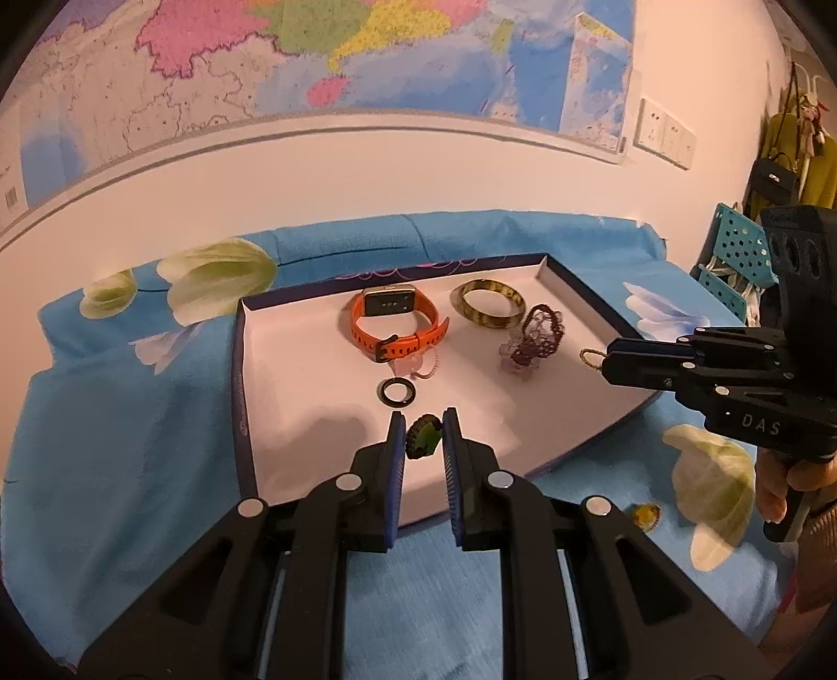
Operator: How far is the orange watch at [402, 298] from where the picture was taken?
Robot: 25.2 centimetres
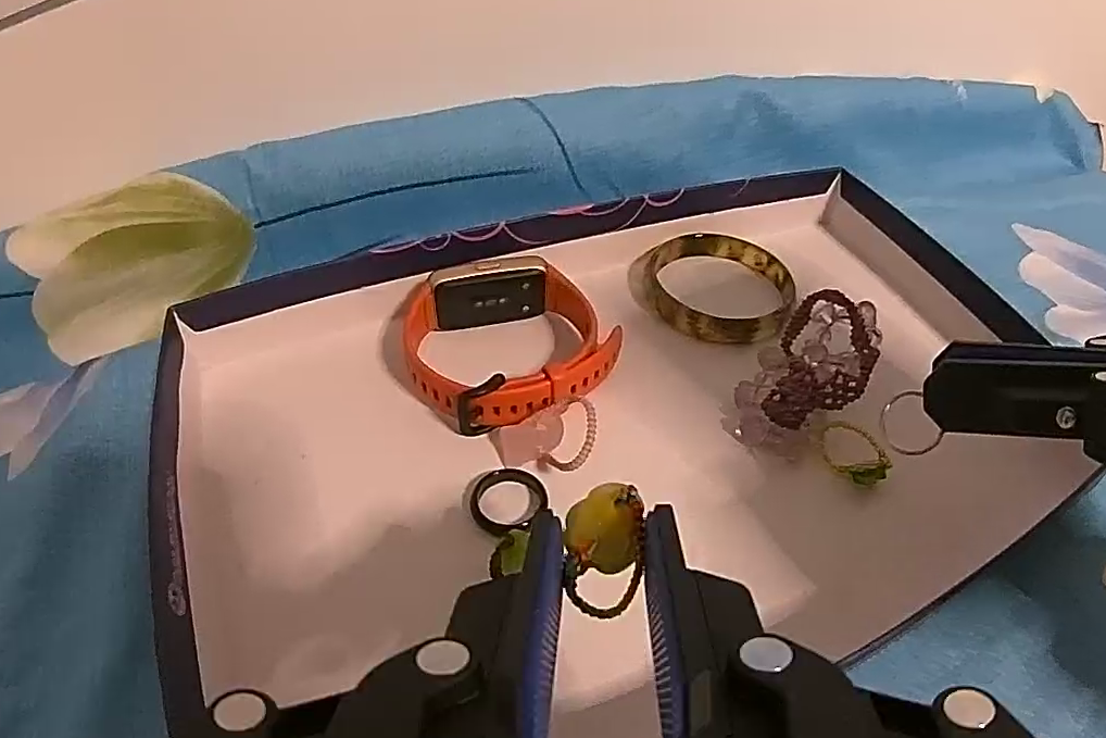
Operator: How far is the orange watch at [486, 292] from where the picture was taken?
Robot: 23.3 centimetres
